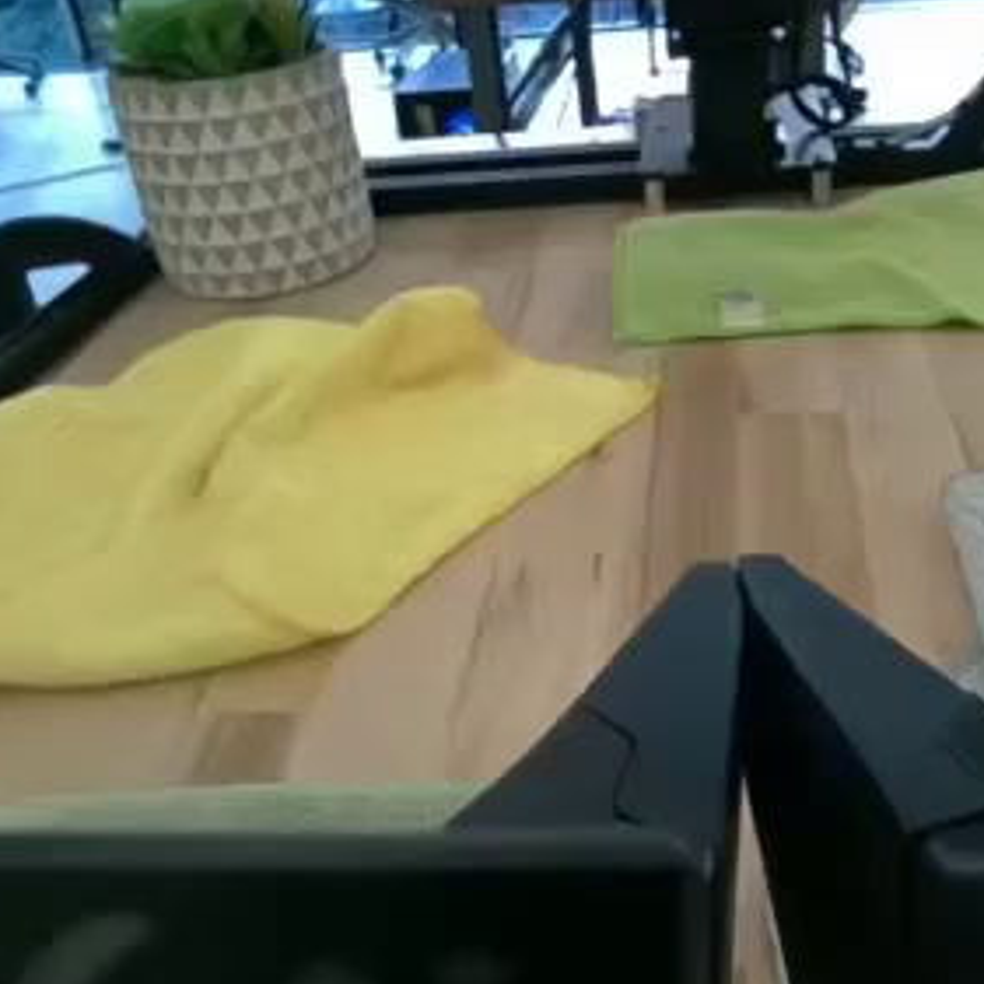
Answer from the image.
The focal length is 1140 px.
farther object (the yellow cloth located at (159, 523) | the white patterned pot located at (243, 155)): the white patterned pot
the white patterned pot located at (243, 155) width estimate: 124 millimetres
